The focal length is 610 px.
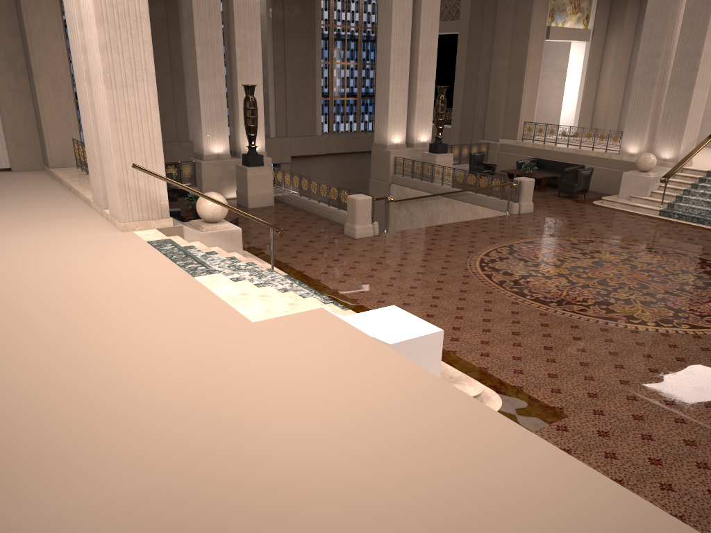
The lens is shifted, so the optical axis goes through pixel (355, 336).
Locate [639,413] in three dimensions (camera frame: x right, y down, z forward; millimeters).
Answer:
(2914, 785, 6269)

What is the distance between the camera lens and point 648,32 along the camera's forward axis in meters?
16.0

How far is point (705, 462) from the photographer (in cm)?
549

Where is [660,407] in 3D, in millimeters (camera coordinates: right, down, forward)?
(3190, 736, 6395)

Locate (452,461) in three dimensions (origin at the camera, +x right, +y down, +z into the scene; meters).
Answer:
(0.60, 0.77, 3.77)

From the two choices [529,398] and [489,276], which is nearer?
[529,398]

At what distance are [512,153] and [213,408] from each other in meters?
18.5

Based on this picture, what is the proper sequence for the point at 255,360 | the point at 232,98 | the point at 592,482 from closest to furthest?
the point at 592,482
the point at 255,360
the point at 232,98

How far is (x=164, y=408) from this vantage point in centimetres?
428

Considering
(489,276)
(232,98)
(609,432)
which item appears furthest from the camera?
(232,98)

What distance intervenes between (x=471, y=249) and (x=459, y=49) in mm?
13135

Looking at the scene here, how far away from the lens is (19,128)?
13.1m

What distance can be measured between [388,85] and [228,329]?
1442cm

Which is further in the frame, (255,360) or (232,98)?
(232,98)

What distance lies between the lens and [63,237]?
27.7ft

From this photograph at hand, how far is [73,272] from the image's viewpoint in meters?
7.02

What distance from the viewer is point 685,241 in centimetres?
1280

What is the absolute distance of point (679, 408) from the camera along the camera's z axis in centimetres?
638

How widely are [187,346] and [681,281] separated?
342 inches

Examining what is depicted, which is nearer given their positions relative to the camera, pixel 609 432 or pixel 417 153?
pixel 609 432

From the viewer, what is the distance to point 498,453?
3.86 m

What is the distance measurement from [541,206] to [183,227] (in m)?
10.1

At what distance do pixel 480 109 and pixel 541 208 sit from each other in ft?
24.7
